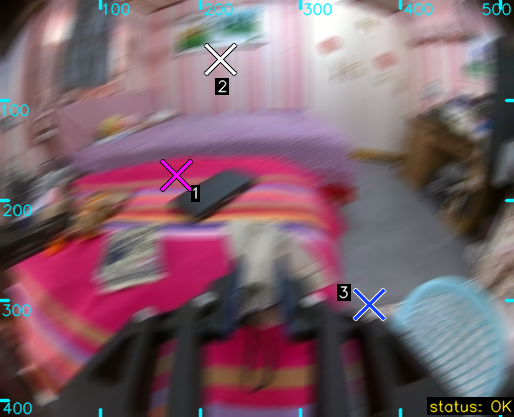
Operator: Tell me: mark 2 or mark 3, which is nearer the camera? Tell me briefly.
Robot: Mark 3, I think.
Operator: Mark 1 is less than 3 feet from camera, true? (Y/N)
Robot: Y
